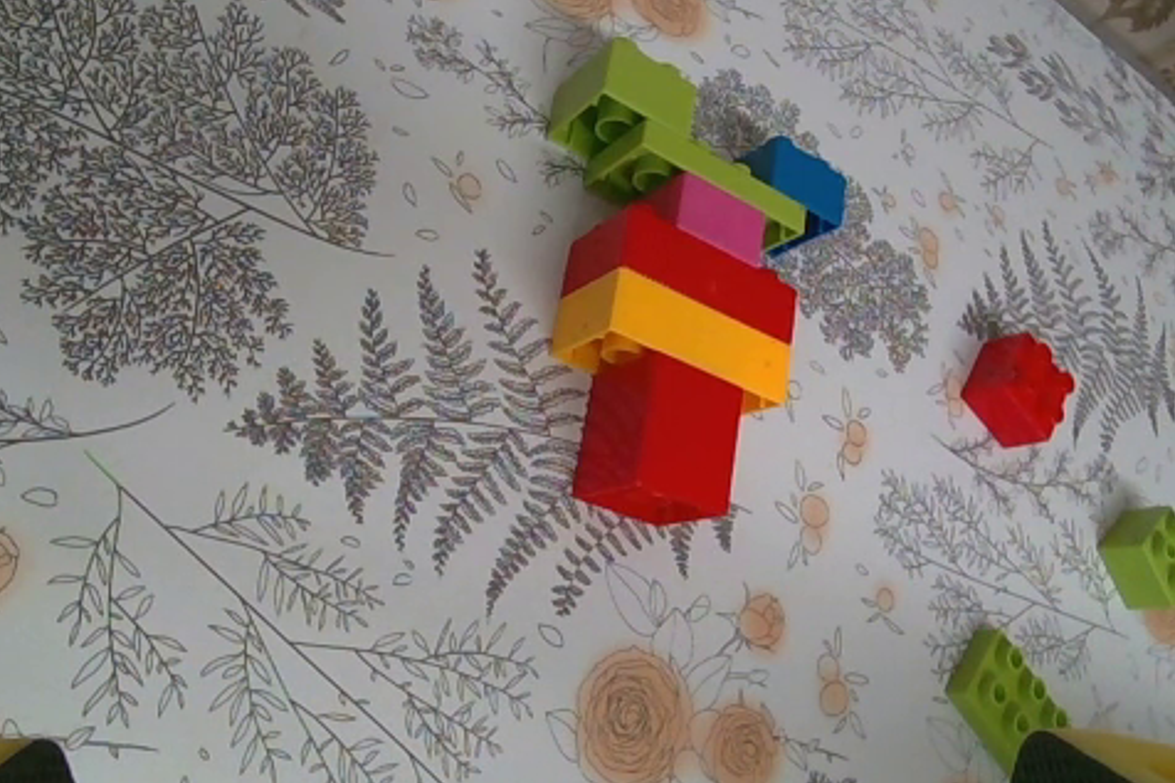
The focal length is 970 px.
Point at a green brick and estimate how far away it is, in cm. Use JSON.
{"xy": [993, 687], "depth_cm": 33.8}
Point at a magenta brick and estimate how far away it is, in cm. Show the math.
Position in the image: (692, 203)
Opposite edges: (663, 188), (762, 243)
Apparent span = sqrt((762 - 663)^2 + (243 - 188)^2) = 113 px
Actual span: about 3.5 cm
Distance from the camera = focal length * actual span / apparent span = 970 * 3.5 / 113 = 30.0 cm
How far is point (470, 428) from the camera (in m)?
0.27
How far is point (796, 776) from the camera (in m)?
0.30
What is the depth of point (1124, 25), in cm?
52.0
